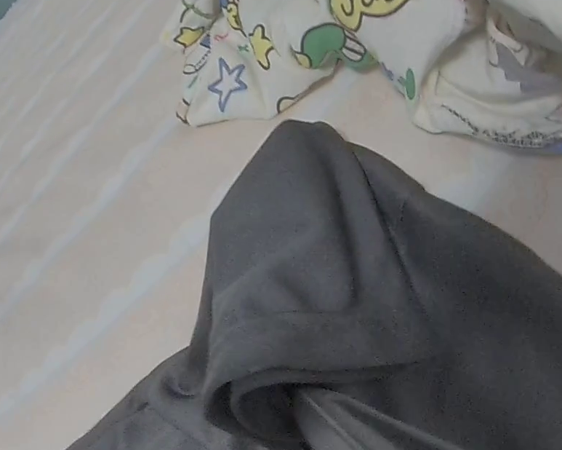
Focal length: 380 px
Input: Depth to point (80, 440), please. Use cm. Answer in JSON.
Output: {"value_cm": 16}
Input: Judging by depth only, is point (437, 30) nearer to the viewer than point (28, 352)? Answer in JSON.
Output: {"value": true}
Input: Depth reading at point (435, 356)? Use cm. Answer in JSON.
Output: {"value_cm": 12}
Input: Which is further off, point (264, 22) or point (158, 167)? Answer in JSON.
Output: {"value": "point (158, 167)"}
